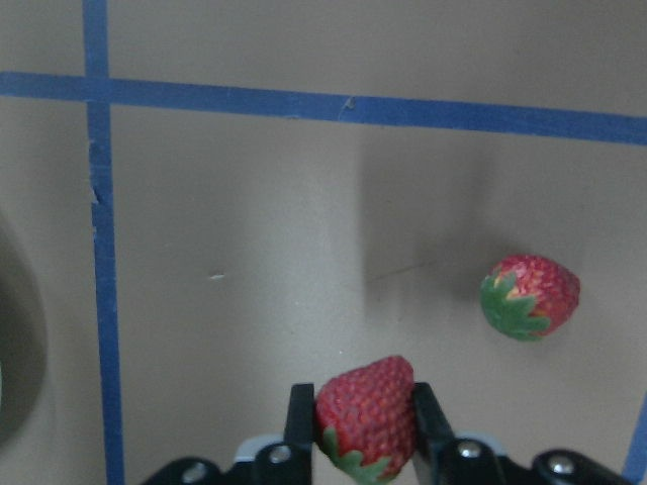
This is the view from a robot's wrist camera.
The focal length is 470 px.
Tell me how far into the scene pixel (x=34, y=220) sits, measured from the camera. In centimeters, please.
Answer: 20 cm
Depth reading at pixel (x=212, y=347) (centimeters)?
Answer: 21 cm
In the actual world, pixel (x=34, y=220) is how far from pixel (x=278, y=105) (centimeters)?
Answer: 12 cm
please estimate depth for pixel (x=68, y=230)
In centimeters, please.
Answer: 20 cm
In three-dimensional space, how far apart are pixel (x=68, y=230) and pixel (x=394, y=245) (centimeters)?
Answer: 14 cm
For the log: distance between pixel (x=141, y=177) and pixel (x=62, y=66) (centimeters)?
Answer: 5 cm
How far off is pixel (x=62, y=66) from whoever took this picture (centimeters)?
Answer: 18 cm
